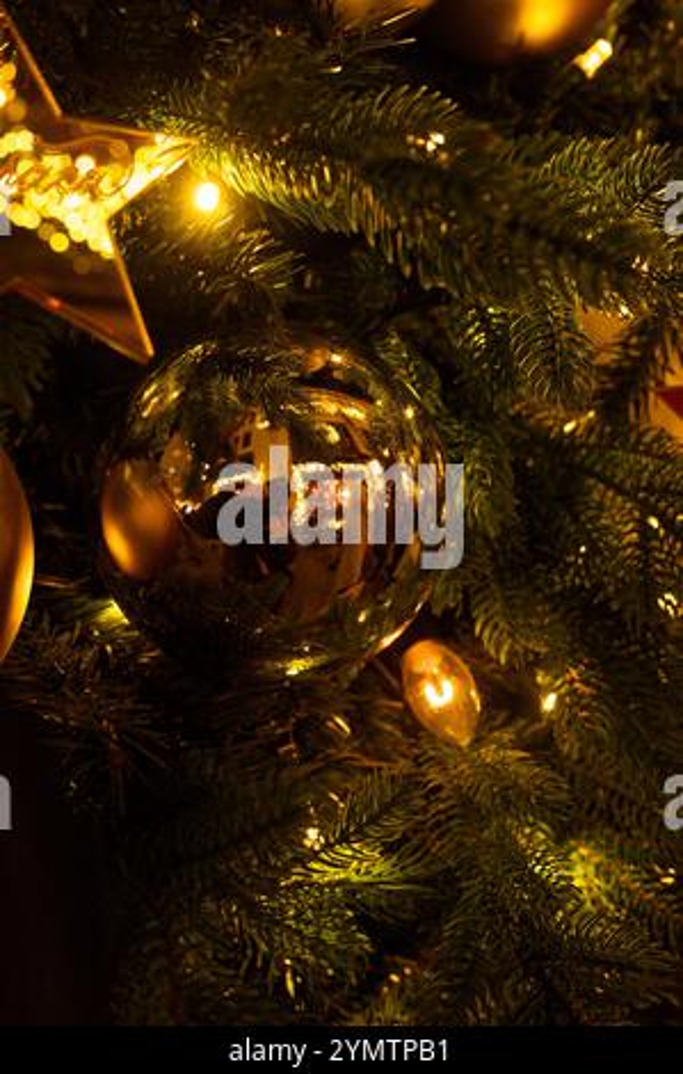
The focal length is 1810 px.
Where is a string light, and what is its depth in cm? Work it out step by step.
Position in the image: (442, 691)
Endpoints: (416, 645), (467, 743)
Size in the image = √((467 − 416)² + (743 − 645)²) = 110 px
True size ≈ 3.1 cm
Depth = focal length × true size ÷ size in the image = 1810 × 3.1 ÷ 110 = 51.0 cm
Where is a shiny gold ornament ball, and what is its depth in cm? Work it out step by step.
Position in the image: (270, 572)
Endpoints: (243, 672), (288, 343)
Size in the image = √((288 − 243)² + (672 − 343)²) = 332 px
True size ≈ 7.5 cm
Depth = focal length × true size ÷ size in the image = 1810 × 7.5 ÷ 332 = 40.9 cm
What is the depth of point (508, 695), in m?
0.548
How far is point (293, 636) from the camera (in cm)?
41.2
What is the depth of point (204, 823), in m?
0.437
